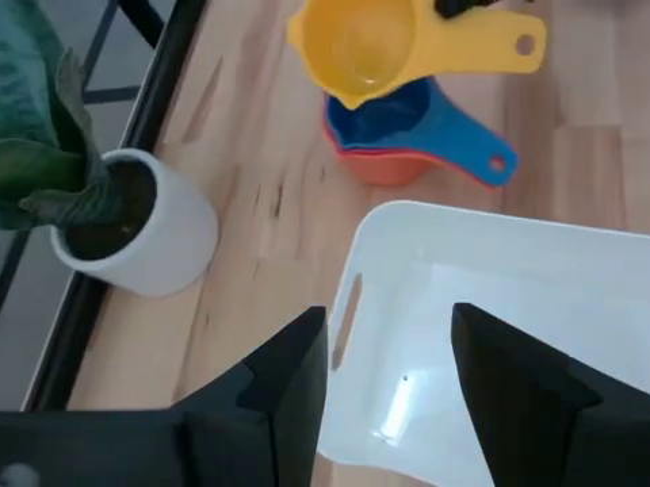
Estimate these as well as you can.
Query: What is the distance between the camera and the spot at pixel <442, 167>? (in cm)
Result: 33.8 cm.
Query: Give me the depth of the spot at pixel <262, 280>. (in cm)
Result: 34.8 cm.
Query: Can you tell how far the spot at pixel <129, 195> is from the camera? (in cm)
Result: 33.0 cm.
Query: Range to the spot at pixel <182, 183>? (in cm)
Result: 34.7 cm.
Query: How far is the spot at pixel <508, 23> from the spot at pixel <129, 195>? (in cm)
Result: 27.5 cm.
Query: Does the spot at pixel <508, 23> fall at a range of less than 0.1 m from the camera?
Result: No.
